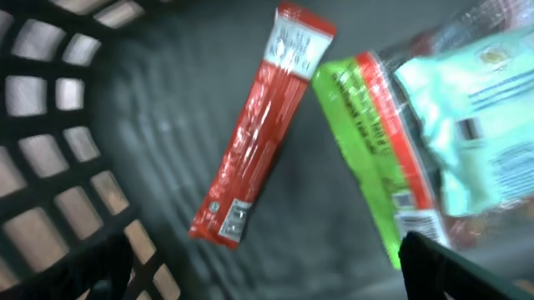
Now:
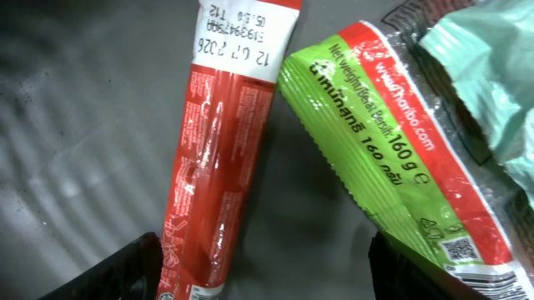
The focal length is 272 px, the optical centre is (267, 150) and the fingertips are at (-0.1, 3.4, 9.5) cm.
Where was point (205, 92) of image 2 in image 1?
[268, 78]
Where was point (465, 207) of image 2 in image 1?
[409, 173]
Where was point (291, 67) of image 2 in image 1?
[321, 72]
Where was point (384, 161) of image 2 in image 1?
[367, 137]
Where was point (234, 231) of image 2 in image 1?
[267, 167]
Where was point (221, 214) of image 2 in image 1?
[262, 155]
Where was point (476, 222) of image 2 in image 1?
[414, 183]
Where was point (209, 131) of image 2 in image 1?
[265, 102]
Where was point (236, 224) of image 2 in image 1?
[269, 163]
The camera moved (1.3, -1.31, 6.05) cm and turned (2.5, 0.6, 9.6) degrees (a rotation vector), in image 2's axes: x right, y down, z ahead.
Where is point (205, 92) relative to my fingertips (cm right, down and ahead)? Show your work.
In image 1: (268, 78)
Lens distortion: small
Without the rotation = (268, 78) rotated by (-2.5, -0.6, -9.6) degrees = (254, 92)
Shift in x = 254 - 205 = 49 px
Pixels from centre = 254 - 267 = -13 px
Depth = (focal length × move right - pixels from centre × move ahead) / shift = (272 × 1.3 - (-13) × 6.05) / 49 = (353.6 - (-78.65)) / 49 = 432.25 / 49 = 8.8 cm
Right of the camera = (x - centre x) × depth / focal length = (205 - 267) × 8.8 / 272 = -2.0 cm
Down from the camera = (y - centre y) × depth / focal length = (92 - 150) × 8.8 / 272 = -1.9 cm
Offset = (right, down, depth) - fingertips = (-2.0, -1.9, 8.8) - (-0.1, 3.4, 9.5) = (-1.9, -5.3, -0.7) cm
Between the fingers? no
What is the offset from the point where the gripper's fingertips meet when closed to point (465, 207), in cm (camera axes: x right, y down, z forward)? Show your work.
In image 1: (409, 173)
Lens distortion: small
Without the rotation = (409, 173) rotated by (-2.5, -0.6, -9.6) degrees = (409, 161)
Shift in x = 409 - 465 = -56 px
Pixels from centre = 409 - 267 = 142 px
Depth = (focal length × move right - pixels from centre × move ahead) / shift = (272 × 1.3 - 142 × 6.05) / (-56) = (353.6 - 859.1) / (-56) = -505.5 / (-56) = 9.0 cm
Right of the camera = (x - centre x) × depth / focal length = (465 - 267) × 9.0 / 272 = 6.6 cm
Down from the camera = (y - centre y) × depth / focal length = (207 - 150) × 9.0 / 272 = 1.9 cm
Offset = (right, down, depth) - fingertips = (6.6, 1.9, 9.0) - (-0.1, 3.4, 9.5) = (6.7, -1.5, -0.5) cm
Between the fingers? no
